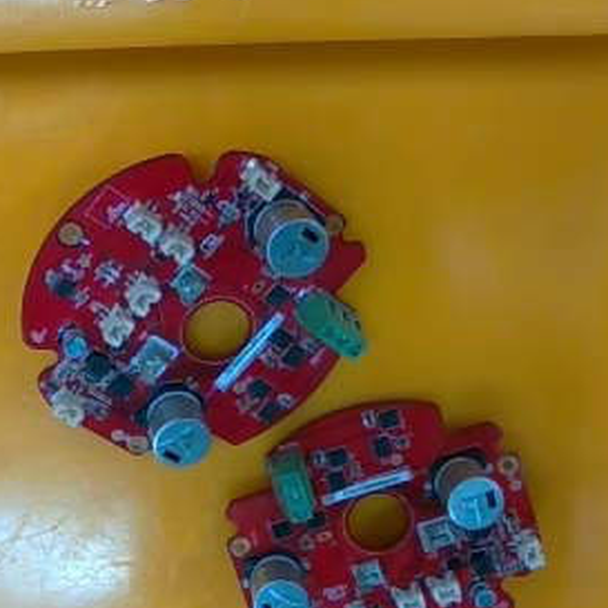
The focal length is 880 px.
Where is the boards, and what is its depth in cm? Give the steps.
Position in the image: (203, 301)
Edge pixels: (57, 416), (316, 194)
Size in pixels = √((316 - 57)² + (416 - 194)²) = 341 px
Physical size ≈ 9.2 cm
Distance from the camera = focal length · physical size / size in pixels = 880 · 9.2 / 341 = 23.7 cm
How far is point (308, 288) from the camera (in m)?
0.241
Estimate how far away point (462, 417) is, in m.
0.262
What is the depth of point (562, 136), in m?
0.236
